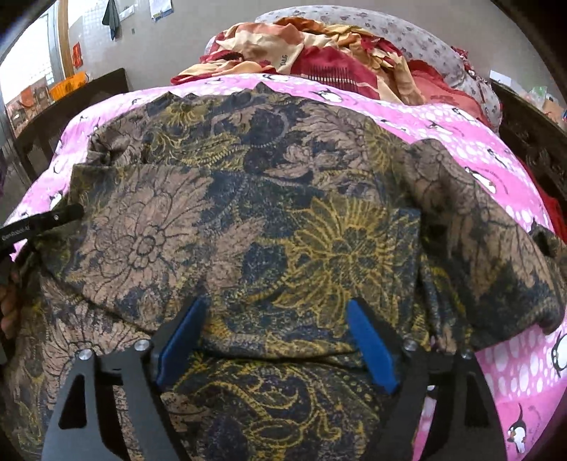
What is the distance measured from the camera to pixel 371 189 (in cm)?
13.6

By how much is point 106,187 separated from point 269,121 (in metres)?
0.184

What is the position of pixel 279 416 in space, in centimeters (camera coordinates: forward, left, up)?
(7.7, -0.2, -8.2)

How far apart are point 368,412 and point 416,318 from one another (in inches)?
2.13

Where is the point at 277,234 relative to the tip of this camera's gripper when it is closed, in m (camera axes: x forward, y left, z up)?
(0.001, -0.001, 0.041)

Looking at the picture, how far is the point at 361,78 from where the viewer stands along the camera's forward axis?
0.450 m

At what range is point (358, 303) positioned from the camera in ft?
0.314

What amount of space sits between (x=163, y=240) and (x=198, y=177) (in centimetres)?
5.5

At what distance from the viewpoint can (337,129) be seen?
6.26 inches

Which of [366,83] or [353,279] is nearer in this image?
[353,279]

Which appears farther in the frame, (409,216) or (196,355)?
(409,216)

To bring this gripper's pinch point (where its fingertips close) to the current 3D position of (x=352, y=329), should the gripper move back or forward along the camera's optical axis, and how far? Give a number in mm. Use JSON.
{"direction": "back", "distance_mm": 35}

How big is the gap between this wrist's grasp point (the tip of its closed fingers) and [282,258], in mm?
28

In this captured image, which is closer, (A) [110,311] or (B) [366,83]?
(A) [110,311]

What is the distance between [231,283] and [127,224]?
0.345ft

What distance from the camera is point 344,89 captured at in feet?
1.559

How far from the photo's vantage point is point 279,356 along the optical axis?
0.314ft

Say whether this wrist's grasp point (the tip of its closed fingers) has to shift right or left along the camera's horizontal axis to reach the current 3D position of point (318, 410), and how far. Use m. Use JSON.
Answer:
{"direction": "right", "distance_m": 0.019}

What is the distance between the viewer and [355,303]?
0.317 ft

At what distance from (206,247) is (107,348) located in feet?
0.306

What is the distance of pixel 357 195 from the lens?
0.446 feet

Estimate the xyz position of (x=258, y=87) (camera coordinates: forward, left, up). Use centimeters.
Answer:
(20.6, 1.8, 17.9)

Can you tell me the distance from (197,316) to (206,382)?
3.6 cm

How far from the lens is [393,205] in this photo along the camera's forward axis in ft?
0.440

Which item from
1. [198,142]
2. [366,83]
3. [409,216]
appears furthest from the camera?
[366,83]

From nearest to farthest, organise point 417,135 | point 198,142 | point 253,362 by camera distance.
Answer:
point 253,362, point 198,142, point 417,135

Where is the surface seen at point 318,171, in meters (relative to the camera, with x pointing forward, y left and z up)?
(0.147, -0.032, 0.051)
